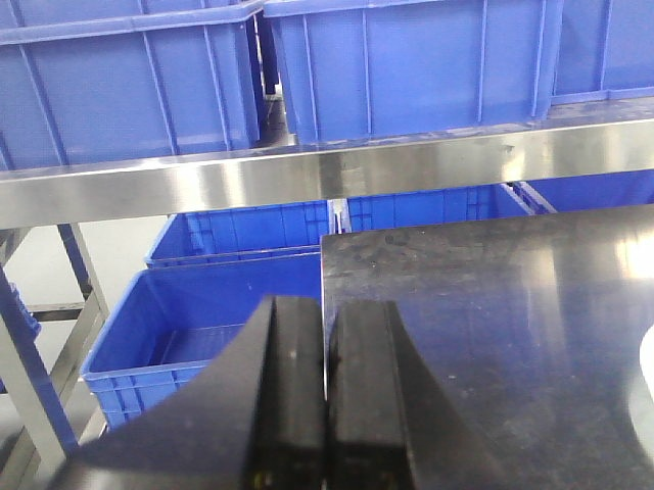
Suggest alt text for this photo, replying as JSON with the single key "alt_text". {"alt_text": "Blue plastic bins on and below a metal shelf, with a dark gripper reaching over a shiny work surface"}
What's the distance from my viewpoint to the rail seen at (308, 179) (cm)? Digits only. 57.4
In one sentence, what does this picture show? A dark gripper points over a shiny metal surface towards a metal shelf holding blue plastic bins, with more blue bins below it and part of a white object at the right edge.
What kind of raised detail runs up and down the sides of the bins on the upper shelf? Their sides have raised vertical ribs.
